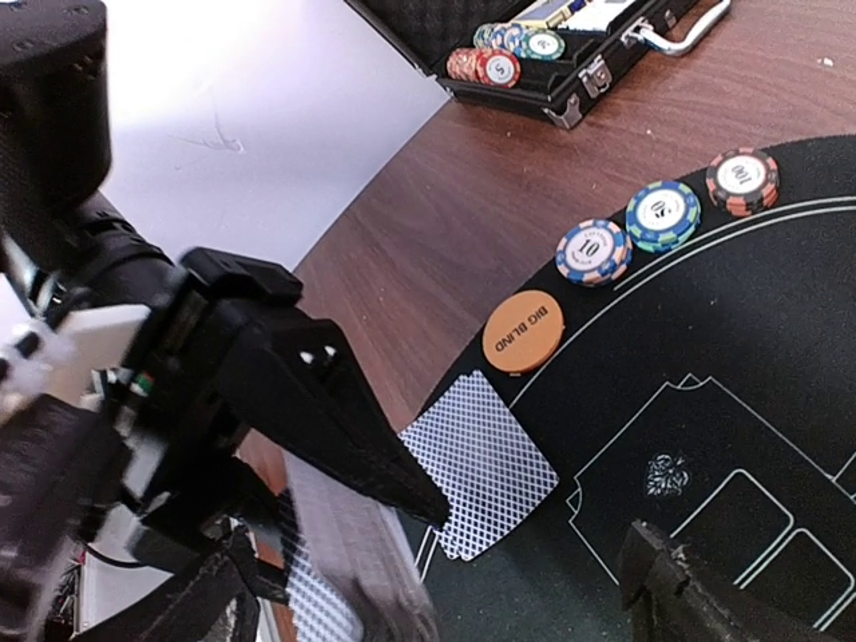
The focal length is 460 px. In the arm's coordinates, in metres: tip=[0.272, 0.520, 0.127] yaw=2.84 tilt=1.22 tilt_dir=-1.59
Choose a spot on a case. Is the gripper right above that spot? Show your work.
Case: at (557, 92)
Going straight down, the gripper lands at: (596, 584)
Gap right in the picture ≈ 0.063 m (measured parallel to the ground, though from here the point appears left of the landing spot)
Gap up in the picture ≈ 0.288 m
Picture right, in the arm's axes = (cos(yaw), sin(yaw)) = (cos(2.84), sin(2.84)) = (-0.955, 0.297)
Picture up, in the arm's axes = (-sin(yaw), cos(yaw)) = (-0.297, -0.955)
Move = gap right × picture right + gap up × picture up = 0.063 × (-0.955, 0.297) + 0.288 × (-0.297, -0.955) = (-0.146, -0.256) m
New position = tip + move = (0.272, 0.520) + (-0.146, -0.256) = (0.126, 0.264) m
Length of the move = √((-0.146)² + (-0.256)²) = 0.295 m
Lined up (within 0.02 m)? 0.295 ≥ 0.02, so no
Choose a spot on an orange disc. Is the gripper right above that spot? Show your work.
Orange disc: at (522, 337)
Going straight down, the gripper lands at: (596, 584)
Gap right in the picture ≈ -0.015 m
Gap up in the picture ≈ 0.129 m
Picture right, in the arm's axes = (cos(yaw), sin(yaw)) = (cos(2.84), sin(2.84)) = (-0.955, 0.297)
Picture up, in the arm's axes = (-sin(yaw), cos(yaw)) = (-0.297, -0.955)
Move = gap right × picture right + gap up × picture up = -0.015 × (-0.955, 0.297) + 0.129 × (-0.297, -0.955) = (-0.024, -0.128) m
New position = tip + move = (0.272, 0.520) + (-0.024, -0.128) = (0.248, 0.392) m
Length of the move = √((-0.024)² + (-0.128)²) = 0.130 m
Lined up (within 0.02 m)? 0.130 ≥ 0.02, so no
